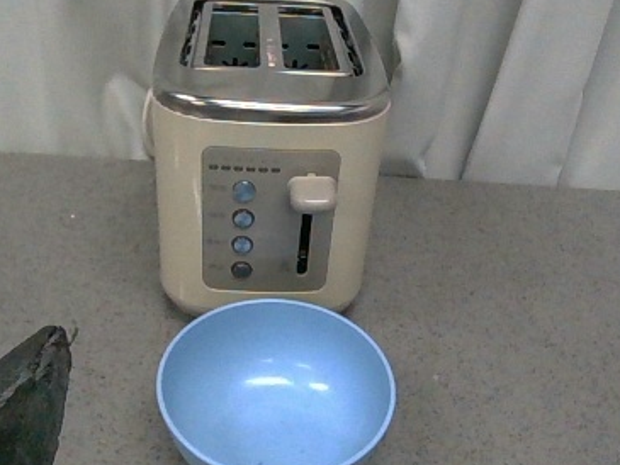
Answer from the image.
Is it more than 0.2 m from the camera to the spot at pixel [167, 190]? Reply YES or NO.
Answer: YES
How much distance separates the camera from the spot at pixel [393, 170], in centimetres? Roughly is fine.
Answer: I'd say 70 cm.
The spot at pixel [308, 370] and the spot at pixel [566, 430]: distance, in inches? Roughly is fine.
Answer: It's about 7 in.
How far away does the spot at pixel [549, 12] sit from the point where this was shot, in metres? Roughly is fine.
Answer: That's 0.60 m.
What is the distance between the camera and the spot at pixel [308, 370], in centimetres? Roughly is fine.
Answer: I'd say 45 cm.
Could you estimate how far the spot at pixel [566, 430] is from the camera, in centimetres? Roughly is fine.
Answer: About 45 cm.
